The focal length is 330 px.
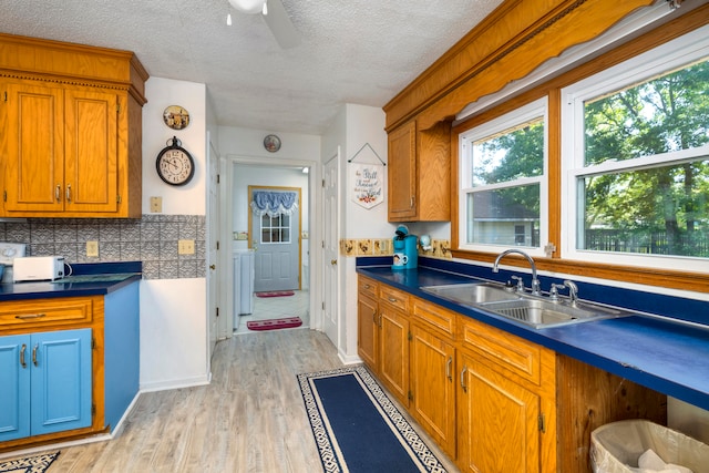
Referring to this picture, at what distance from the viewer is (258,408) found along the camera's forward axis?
92.0 inches

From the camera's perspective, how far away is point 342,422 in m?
2.15

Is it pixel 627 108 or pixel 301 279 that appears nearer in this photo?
pixel 627 108

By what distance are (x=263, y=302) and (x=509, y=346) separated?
4892 millimetres

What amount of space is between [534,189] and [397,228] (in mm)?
1335

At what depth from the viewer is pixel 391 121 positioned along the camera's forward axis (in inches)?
121

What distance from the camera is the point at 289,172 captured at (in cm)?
666

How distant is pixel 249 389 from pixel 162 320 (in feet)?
2.84

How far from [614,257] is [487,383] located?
848 mm

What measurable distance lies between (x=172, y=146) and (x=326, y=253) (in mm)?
1892

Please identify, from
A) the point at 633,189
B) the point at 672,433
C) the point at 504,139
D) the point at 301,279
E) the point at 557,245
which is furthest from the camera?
the point at 301,279

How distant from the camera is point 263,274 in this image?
6664 mm

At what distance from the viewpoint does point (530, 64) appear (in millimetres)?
1656

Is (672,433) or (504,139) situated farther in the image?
(504,139)

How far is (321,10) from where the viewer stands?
1.75 m

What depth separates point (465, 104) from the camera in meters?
2.12

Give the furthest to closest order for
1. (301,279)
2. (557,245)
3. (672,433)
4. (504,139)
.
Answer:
(301,279) > (504,139) > (557,245) > (672,433)

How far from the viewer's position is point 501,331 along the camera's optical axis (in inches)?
53.8

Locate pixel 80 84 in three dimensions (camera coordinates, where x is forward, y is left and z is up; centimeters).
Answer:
(218, 179, 99)

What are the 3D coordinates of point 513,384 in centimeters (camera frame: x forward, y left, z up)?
(132, -63, -59)

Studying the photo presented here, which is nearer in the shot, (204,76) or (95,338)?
(95,338)

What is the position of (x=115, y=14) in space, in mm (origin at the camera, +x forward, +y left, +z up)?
(1823, 1305, 1211)

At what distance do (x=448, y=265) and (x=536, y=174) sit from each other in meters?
0.98
